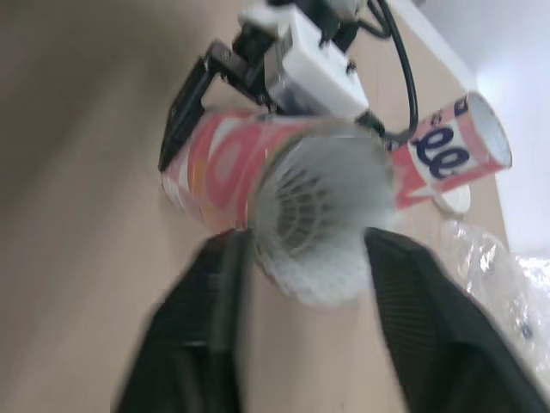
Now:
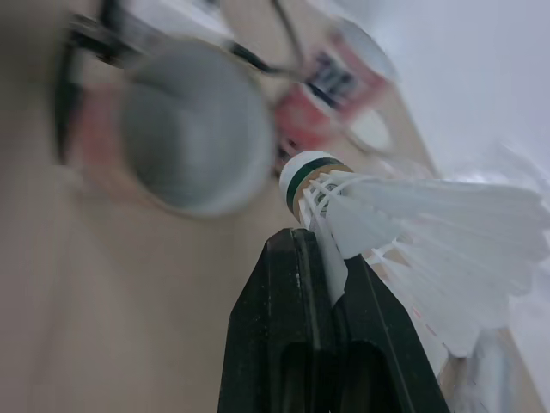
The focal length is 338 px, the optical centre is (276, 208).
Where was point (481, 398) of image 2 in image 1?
out of view
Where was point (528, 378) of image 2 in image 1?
out of view
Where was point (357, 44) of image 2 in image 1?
[479, 119]
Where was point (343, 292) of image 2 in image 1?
on the gripper
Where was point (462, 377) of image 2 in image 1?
out of view
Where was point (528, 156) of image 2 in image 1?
out of view
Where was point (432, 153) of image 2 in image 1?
[511, 227]
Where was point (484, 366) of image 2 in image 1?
out of view
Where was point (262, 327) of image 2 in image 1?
on the gripper
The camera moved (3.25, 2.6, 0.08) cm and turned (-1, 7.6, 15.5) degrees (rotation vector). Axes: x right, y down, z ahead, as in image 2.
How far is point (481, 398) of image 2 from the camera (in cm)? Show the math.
In image 1: out of view, so can't triangulate
Estimated depth ≈ 34.2 cm
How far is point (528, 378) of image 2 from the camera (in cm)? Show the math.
In image 1: out of view, so can't triangulate
Estimated depth ≈ 48.9 cm
